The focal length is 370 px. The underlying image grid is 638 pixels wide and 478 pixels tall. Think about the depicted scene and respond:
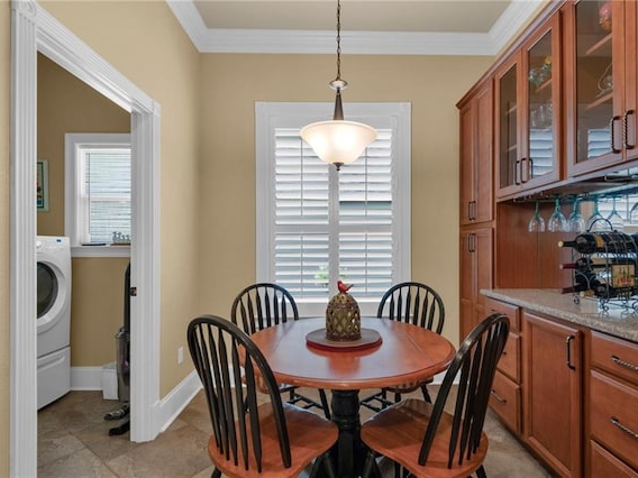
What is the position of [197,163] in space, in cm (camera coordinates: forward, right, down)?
(326, -105, -66)

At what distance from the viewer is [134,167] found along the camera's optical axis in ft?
7.96

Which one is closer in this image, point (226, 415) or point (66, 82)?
point (226, 415)

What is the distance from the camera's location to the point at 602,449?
1.48 meters

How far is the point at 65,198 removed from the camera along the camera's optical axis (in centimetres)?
326

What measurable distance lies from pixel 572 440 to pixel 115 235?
11.6 ft

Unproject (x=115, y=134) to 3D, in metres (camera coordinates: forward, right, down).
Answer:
(3.29, -1.77, -0.91)

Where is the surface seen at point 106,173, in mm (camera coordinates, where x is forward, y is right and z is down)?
(3359, -1878, -582)

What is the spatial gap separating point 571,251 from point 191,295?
2.87 meters

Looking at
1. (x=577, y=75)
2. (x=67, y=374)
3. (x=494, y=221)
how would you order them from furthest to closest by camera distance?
(x=67, y=374) > (x=494, y=221) > (x=577, y=75)

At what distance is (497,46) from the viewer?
10.3 ft

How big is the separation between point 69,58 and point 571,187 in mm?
2619

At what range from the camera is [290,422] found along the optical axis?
162 centimetres

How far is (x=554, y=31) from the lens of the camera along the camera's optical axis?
6.40 feet

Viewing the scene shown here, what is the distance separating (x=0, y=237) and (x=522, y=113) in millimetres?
2672

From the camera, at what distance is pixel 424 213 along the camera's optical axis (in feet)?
10.6

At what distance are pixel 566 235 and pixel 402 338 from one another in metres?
1.48

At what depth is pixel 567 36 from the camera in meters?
1.86

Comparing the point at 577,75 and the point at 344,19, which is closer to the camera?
the point at 577,75

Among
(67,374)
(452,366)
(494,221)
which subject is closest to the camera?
(452,366)

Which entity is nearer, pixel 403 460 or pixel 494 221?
pixel 403 460

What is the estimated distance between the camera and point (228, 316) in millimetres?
3312

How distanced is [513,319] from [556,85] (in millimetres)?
1320
